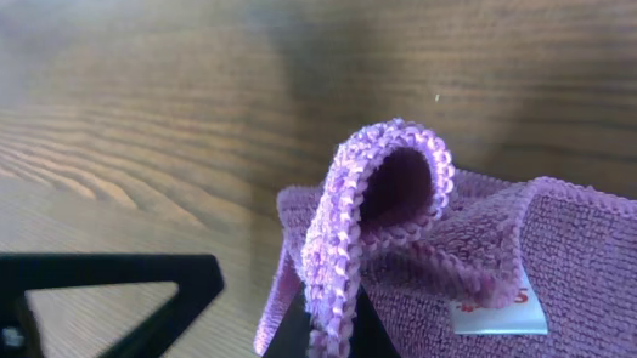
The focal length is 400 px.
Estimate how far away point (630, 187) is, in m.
0.14
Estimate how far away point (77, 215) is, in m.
0.33
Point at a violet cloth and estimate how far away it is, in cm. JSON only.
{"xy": [385, 215], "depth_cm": 10.5}
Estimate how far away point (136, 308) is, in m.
0.27
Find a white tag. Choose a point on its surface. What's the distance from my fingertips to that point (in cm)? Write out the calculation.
Where the fingertips would meet: at (323, 310), depth ~ 9.5 cm
White tag: at (516, 319), depth ~ 14.0 cm
Forward = object depth - fingertip depth = 14.0 - 9.5 = 4.5 cm
Right of the fingertips ~ 6.9 cm
Down from the fingertips ~ 2.0 cm
Straight-line distance = sqrt(forward**2 + right**2 + down**2) = sqrt(4.5**2 + 6.9**2 + 2.0**2) = 8.5 cm
